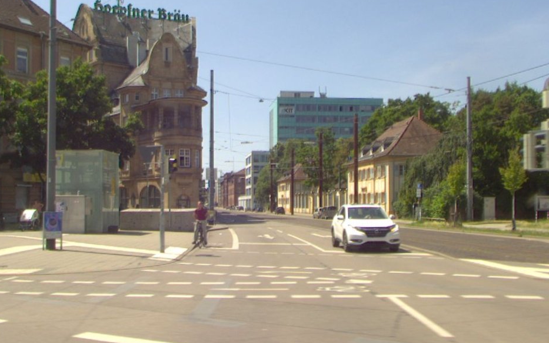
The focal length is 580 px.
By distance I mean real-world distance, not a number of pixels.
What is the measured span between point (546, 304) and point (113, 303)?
260 inches

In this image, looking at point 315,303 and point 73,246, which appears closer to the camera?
point 315,303

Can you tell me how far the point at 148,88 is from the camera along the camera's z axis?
6402 cm

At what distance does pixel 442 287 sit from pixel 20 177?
141 feet

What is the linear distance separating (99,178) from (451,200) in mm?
36410

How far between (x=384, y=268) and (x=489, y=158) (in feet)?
139

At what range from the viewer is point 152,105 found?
6088 centimetres

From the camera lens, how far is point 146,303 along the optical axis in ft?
29.1

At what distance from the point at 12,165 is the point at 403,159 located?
46816 mm

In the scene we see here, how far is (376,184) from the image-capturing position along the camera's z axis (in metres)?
75.7

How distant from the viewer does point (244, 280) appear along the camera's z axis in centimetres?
1222

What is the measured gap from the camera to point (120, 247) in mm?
21463

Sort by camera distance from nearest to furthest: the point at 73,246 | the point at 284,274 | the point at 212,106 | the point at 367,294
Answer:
the point at 367,294 → the point at 284,274 → the point at 73,246 → the point at 212,106

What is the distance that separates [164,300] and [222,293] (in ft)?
3.92

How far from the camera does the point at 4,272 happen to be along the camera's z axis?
1336cm

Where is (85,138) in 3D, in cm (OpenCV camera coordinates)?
(-1439, -243, 4293)

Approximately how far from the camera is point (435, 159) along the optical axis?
62.6 meters

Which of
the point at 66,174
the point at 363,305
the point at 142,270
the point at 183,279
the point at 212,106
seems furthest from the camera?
the point at 212,106

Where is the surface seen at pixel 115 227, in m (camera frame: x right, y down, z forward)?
(-9.62, 3.24, 33.95)

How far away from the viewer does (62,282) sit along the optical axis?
1190 centimetres

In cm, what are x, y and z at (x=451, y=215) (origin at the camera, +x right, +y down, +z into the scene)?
(1614, 388, 5488)

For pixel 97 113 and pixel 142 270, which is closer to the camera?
pixel 142 270

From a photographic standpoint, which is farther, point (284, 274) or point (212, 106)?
point (212, 106)
